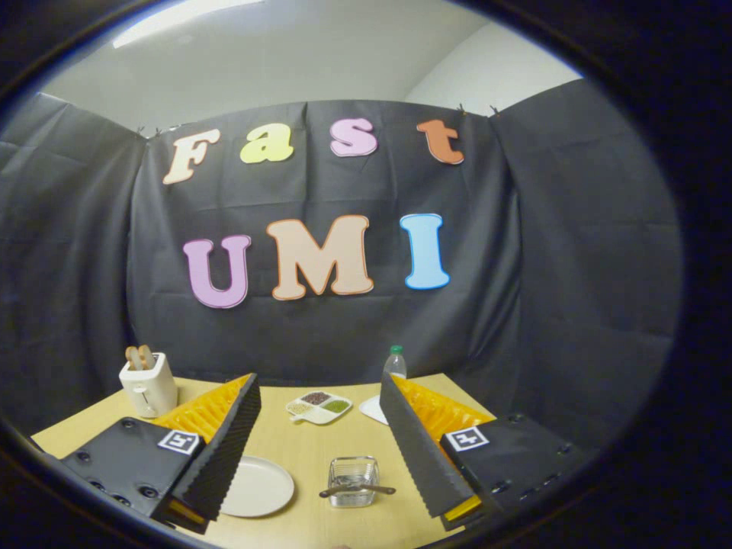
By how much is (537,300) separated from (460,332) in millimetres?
347

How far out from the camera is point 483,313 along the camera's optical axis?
2.848ft

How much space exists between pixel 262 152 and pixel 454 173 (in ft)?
2.872

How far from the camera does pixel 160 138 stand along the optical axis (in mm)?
889

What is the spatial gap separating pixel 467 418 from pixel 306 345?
34.25 inches

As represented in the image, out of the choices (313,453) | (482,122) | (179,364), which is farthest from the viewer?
(482,122)

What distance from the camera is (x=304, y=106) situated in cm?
100.6

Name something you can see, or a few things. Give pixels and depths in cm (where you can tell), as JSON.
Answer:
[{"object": "bare white plate", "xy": [258, 486]}, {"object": "sectioned dish", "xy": [319, 406], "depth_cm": 63.0}, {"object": "wooden table", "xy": [305, 450], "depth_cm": 42.8}, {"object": "wire cutlery holder", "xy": [353, 481]}]

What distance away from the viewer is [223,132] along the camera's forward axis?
3.147 ft

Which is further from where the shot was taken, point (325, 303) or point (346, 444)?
point (325, 303)

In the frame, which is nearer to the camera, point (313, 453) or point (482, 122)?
point (313, 453)

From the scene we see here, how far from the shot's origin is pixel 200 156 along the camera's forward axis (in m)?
0.929

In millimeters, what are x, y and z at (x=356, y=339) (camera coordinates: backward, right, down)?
(-892, -30, 274)

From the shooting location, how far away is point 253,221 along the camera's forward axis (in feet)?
3.025

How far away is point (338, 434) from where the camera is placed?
0.504m

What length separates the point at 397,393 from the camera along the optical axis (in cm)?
11.7

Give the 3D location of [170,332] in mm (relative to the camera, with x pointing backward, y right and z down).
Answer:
(-831, -855, 295)

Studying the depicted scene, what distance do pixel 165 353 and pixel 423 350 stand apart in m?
1.126
